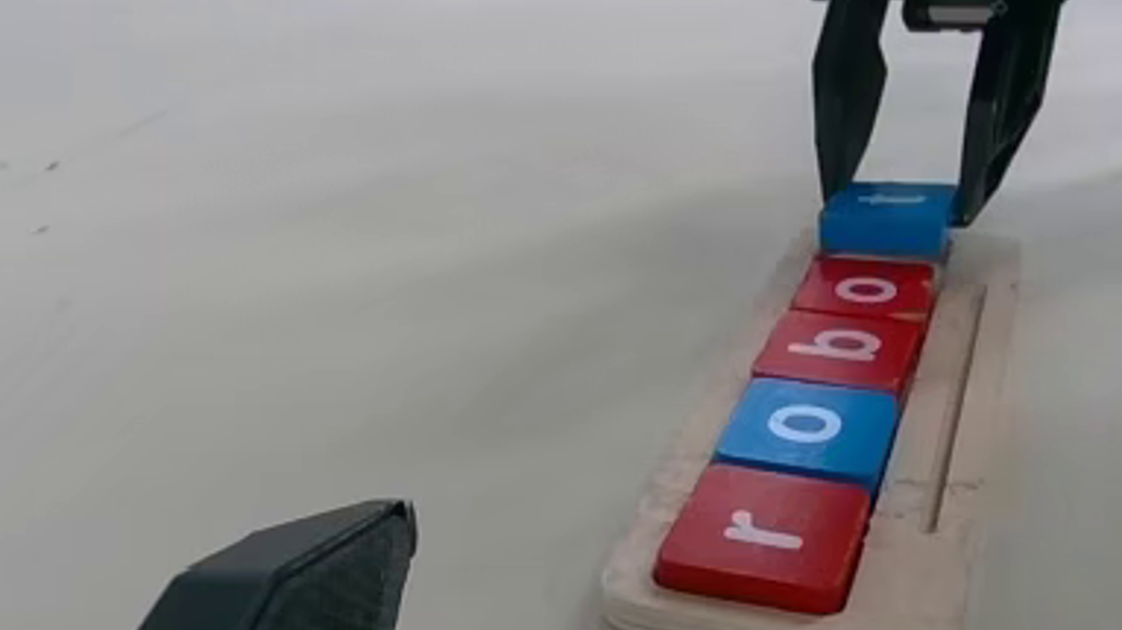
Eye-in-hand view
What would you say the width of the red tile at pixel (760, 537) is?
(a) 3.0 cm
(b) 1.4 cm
(a)
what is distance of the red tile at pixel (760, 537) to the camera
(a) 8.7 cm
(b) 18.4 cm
(b)
